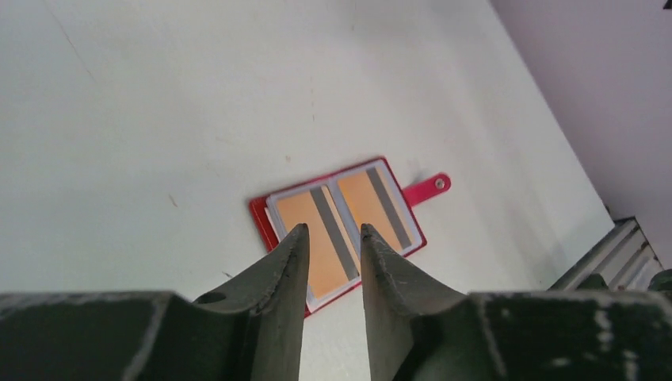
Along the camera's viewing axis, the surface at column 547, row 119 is 581 mm out.
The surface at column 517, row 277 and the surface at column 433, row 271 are 133 mm apart.
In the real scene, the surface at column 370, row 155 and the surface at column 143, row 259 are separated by 227 mm, point to point.
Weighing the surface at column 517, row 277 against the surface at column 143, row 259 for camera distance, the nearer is the surface at column 143, row 259.
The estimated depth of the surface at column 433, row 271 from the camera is 348 mm.
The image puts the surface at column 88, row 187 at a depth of 231 mm.
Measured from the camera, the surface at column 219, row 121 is 293 mm away.
